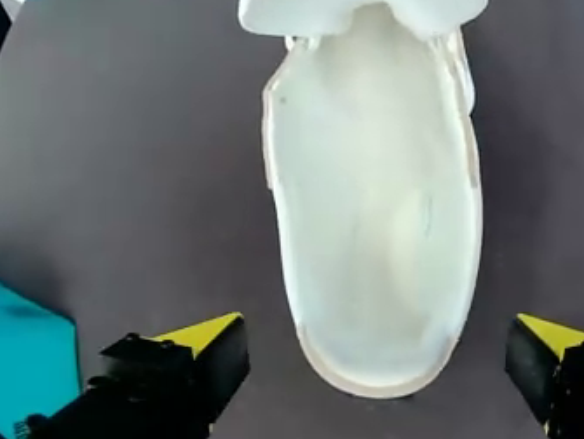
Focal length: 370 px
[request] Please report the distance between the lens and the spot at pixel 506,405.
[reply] 0.19 meters
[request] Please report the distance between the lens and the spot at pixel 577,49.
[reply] 0.20 meters
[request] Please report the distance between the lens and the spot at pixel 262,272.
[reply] 0.25 meters
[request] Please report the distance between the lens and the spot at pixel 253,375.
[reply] 0.24 meters
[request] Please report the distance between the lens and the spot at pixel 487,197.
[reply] 0.21 meters
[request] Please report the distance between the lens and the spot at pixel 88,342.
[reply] 0.29 meters
